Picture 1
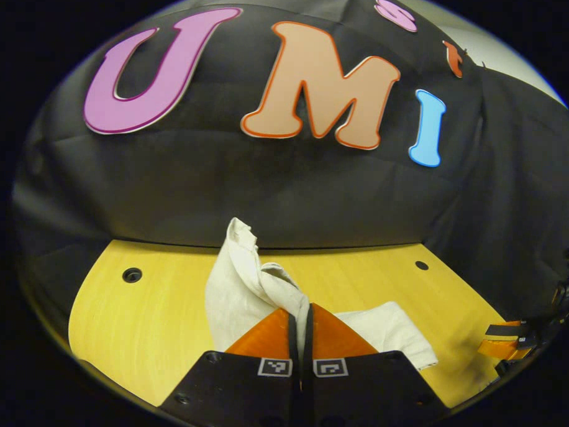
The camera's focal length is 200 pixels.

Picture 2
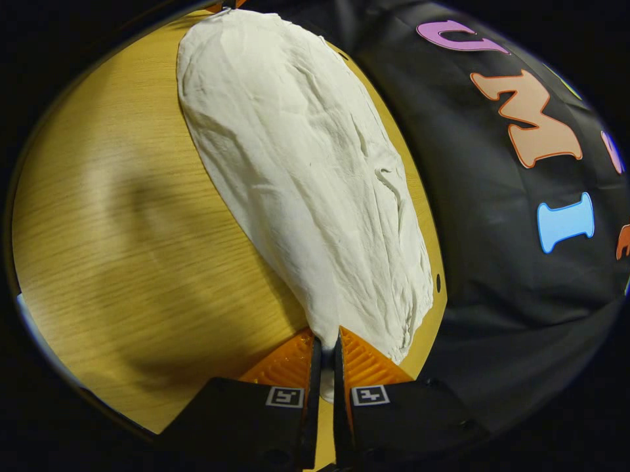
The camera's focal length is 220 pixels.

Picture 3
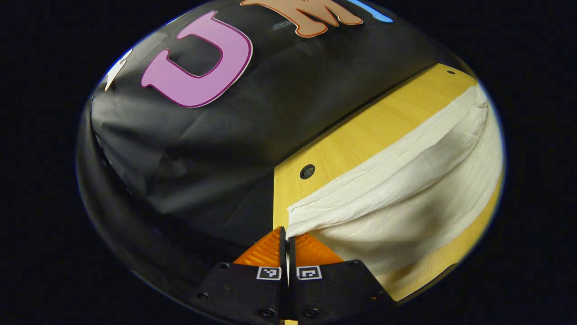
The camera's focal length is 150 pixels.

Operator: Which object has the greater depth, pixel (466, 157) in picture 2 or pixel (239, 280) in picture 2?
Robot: pixel (466, 157) in picture 2
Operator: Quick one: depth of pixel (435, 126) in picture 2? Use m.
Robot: approximately 0.504 m
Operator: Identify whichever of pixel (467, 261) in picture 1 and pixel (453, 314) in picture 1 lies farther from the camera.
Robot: pixel (467, 261) in picture 1
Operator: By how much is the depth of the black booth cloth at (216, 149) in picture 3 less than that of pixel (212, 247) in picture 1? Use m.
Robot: 0.077 m
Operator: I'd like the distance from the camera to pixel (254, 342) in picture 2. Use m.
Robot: approximately 0.104 m
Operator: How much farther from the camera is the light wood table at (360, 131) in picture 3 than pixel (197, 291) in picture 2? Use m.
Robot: 0.273 m
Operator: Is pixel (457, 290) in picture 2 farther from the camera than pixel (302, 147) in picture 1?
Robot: yes
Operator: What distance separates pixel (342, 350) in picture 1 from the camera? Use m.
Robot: approximately 0.070 m
